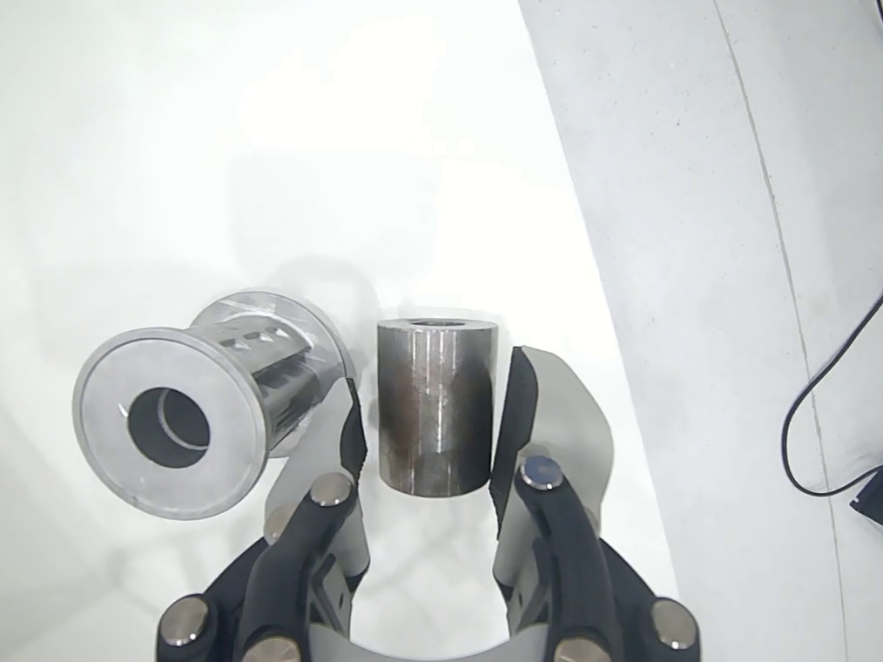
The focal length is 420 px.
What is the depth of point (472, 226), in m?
0.141
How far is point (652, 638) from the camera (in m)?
0.066
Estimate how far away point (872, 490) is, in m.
0.709
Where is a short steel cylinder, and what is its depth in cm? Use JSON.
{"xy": [434, 364], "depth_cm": 10.5}
